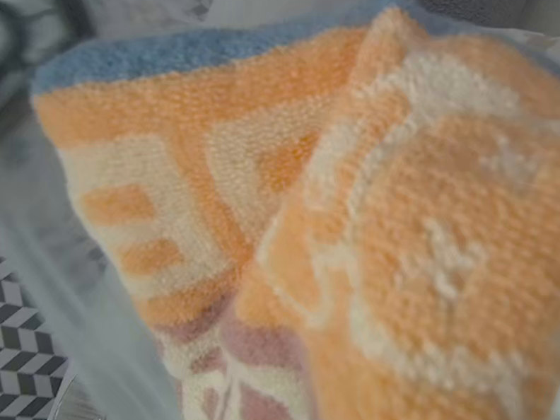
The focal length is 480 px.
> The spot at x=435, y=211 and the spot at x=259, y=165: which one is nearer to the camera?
spot at x=435, y=211
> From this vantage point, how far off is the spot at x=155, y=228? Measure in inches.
3.6
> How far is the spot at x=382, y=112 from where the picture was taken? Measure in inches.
2.3
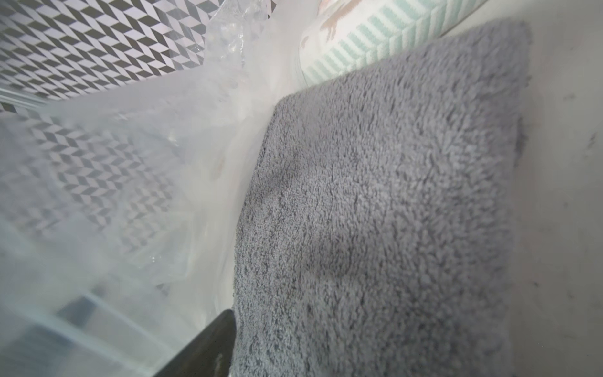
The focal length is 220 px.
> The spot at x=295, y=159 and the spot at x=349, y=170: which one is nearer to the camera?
spot at x=349, y=170
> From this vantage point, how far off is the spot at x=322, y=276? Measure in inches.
4.1
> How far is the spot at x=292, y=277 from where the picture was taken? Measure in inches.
4.7
